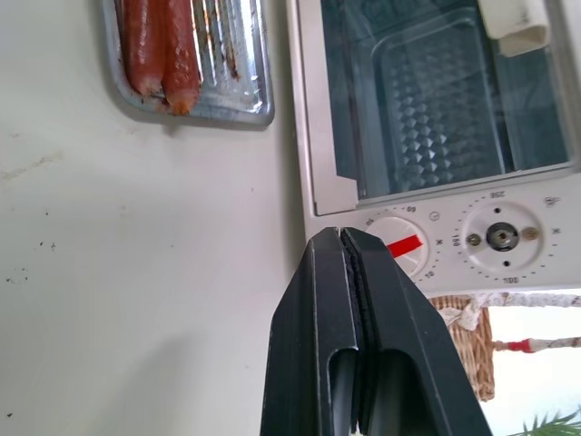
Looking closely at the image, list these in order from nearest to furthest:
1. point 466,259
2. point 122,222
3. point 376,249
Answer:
point 376,249
point 122,222
point 466,259

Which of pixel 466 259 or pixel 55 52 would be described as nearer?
pixel 55 52

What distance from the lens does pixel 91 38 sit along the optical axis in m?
0.152

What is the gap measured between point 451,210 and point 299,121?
113 millimetres

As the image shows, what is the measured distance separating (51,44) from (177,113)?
57 millimetres

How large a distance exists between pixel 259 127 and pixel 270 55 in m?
0.056

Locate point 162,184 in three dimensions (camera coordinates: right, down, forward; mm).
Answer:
(-60, -16, 173)

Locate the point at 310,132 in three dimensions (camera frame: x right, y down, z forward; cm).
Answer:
(1.7, -5.8, 24.3)

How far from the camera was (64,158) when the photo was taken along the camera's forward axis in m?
0.134

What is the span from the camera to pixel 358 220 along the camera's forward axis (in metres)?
0.227

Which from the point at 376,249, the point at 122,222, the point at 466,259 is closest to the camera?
the point at 376,249

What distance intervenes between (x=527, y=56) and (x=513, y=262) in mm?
117

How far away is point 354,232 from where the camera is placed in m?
0.089

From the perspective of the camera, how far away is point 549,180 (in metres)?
0.188

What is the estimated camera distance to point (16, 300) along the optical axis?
0.113 m

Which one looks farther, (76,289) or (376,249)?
(76,289)

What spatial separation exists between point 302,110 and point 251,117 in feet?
0.115

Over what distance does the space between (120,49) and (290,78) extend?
0.488ft

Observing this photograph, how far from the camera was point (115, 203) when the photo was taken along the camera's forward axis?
0.491 feet

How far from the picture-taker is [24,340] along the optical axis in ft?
0.369

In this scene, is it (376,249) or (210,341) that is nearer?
(376,249)

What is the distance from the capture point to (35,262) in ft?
0.394

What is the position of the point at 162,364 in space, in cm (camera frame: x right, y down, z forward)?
(-5.3, 6.3, 15.3)
